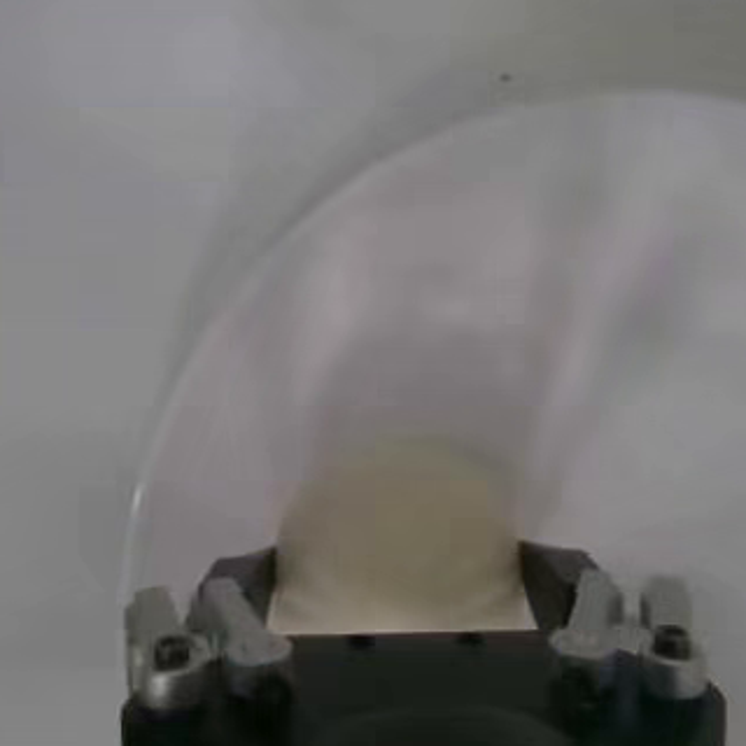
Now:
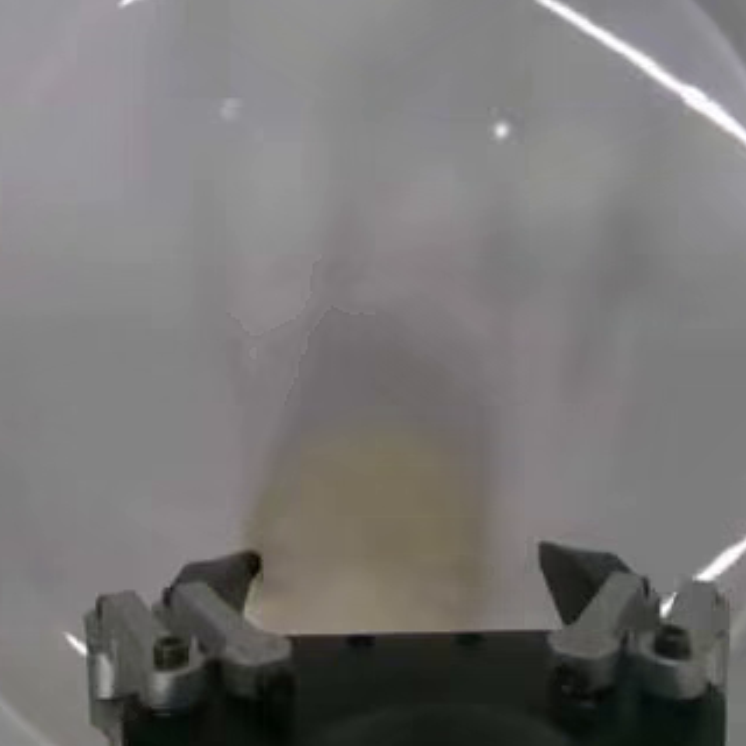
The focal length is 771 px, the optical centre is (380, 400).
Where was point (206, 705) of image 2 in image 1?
on the gripper
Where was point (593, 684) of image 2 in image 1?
on the gripper
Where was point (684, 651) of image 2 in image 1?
on the gripper
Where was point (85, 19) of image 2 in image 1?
[418, 231]
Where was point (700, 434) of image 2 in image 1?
out of view
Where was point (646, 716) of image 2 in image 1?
on the gripper
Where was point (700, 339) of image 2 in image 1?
out of view
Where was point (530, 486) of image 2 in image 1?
out of view
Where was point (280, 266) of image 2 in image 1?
[562, 513]
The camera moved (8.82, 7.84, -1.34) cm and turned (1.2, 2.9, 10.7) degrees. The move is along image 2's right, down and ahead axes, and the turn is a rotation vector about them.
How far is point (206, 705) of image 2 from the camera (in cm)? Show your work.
Match in image 1: it moves with the camera, so can't triangulate
Depth by eye ≈ 14.3 cm
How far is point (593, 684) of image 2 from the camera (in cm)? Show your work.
Match in image 1: it moves with the camera, so can't triangulate
Depth by eye ≈ 14.6 cm
